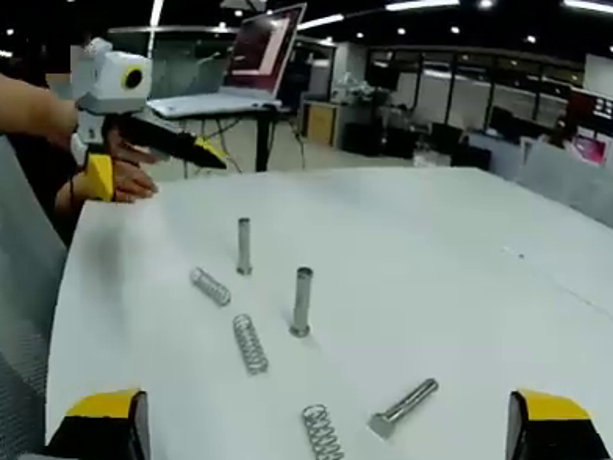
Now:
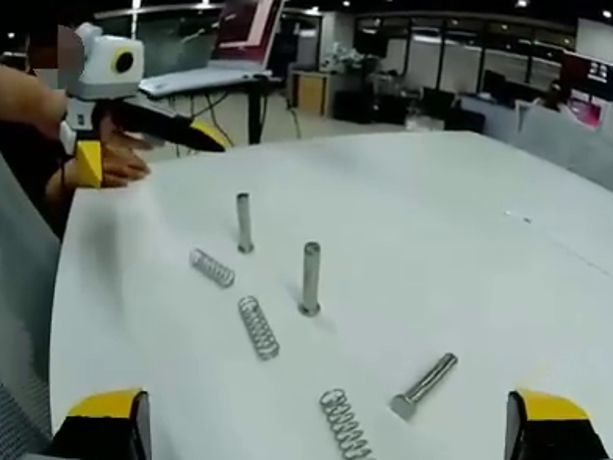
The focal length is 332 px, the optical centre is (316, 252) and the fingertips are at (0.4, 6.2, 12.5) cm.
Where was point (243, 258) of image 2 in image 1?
[241, 279]
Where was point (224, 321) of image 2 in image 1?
[218, 337]
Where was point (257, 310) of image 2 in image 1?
[250, 328]
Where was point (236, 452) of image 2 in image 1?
[221, 458]
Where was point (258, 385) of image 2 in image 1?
[248, 399]
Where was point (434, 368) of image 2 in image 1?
[414, 391]
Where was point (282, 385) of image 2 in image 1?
[269, 400]
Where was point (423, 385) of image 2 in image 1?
[402, 406]
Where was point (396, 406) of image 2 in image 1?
[374, 424]
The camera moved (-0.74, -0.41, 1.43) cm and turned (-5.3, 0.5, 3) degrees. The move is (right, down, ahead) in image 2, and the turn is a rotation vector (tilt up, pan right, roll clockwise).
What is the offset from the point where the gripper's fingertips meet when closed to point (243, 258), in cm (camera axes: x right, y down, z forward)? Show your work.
Match in image 1: (241, 279)
Lens distortion: small
With the camera's turn undone = (241, 279) rotated by (5.3, -0.5, -3) degrees = (239, 252)
Disparity in y = 252 − 258 = -6 px, too small to triangulate
Depth ≈ 31.1 cm
Right of the camera ≈ -7.0 cm
Down from the camera ≈ 0.6 cm
Offset = (right, down, depth) − fingertips = (-7.0, 0.6, 31.1) − (0.4, 6.2, 12.5) = (-7.4, -5.6, 18.6) cm
Would closing now pinch that exact spot? no
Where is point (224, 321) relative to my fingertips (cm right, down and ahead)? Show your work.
Match in image 1: (218, 337)
Lens distortion: too large to triangulate
Depth ≈ 23.7 cm
Right of the camera ≈ -6.8 cm
Down from the camera ≈ 5.2 cm
Offset = (right, down, depth) − fingertips = (-6.8, 5.2, 23.7) − (0.4, 6.2, 12.5) = (-7.2, -1.0, 11.2) cm
Would closing now pinch that exact spot? no
